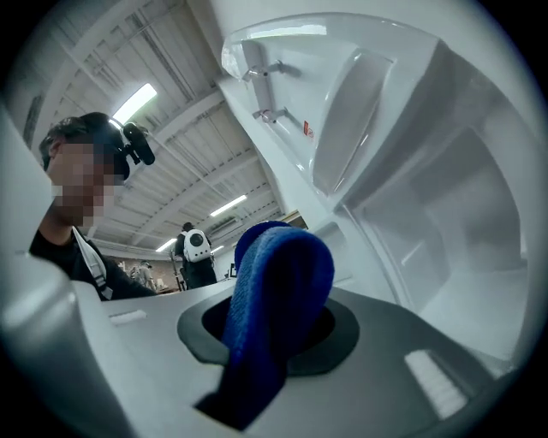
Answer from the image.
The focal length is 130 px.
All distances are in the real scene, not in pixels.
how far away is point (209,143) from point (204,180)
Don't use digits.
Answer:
Eighty-six centimetres.
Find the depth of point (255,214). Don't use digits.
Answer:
Five hundred thirteen centimetres.
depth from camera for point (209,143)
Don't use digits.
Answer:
Two hundred twenty-five centimetres.
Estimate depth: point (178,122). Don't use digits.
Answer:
One hundred forty-one centimetres.
